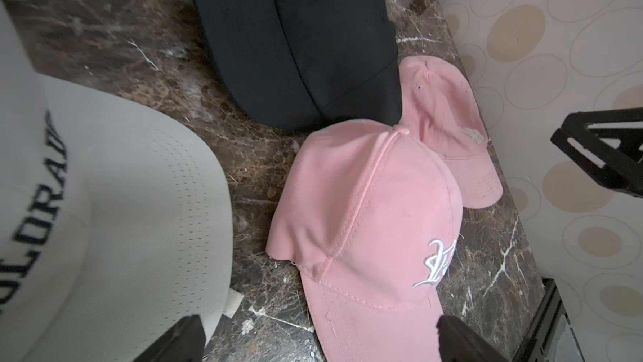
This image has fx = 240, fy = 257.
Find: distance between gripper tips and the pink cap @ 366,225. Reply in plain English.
Close to 8.3 centimeters.
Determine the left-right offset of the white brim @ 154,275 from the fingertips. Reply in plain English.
Close to 9.5 centimeters to the left.
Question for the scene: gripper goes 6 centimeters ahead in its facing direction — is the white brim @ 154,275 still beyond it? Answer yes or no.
no
